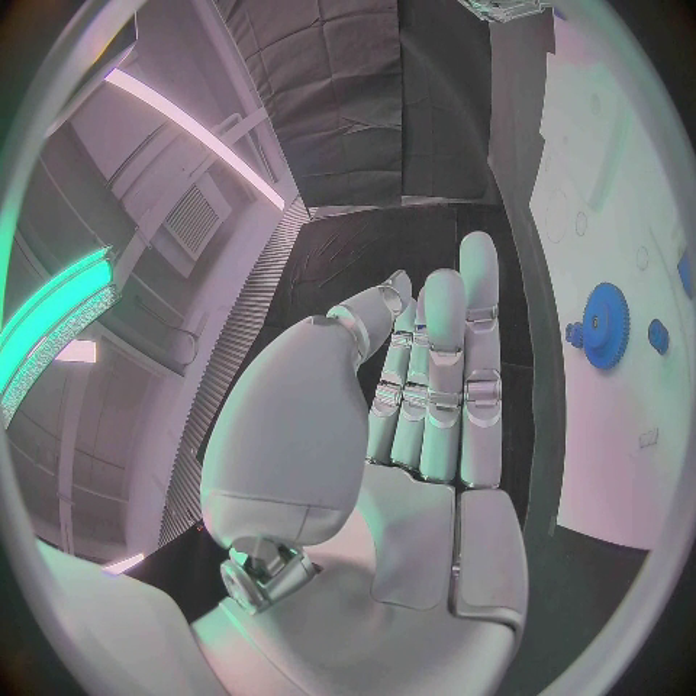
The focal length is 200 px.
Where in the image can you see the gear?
(603, 321)

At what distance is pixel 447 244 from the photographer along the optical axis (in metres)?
0.887

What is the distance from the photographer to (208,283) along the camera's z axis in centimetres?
147.0

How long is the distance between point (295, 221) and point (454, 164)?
1322mm

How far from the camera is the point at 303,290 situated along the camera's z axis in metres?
1.094

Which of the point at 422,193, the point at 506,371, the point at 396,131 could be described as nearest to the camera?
the point at 506,371

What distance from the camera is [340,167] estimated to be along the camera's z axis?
3.428 ft

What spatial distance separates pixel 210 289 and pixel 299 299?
3.321ft

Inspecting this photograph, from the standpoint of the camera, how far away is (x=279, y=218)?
1.748 metres

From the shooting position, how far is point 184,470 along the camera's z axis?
2.833 feet

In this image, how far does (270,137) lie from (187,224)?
1.503m

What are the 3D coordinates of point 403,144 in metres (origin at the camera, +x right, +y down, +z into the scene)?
(0.301, -0.946, 0.875)

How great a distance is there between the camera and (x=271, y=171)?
206.4 centimetres

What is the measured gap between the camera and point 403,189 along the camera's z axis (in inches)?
42.92

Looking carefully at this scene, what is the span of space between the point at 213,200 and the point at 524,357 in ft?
7.983

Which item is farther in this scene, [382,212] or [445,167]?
[382,212]

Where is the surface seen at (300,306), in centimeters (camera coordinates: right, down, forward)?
(-27.8, -19.1, 105.4)

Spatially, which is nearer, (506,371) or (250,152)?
(506,371)
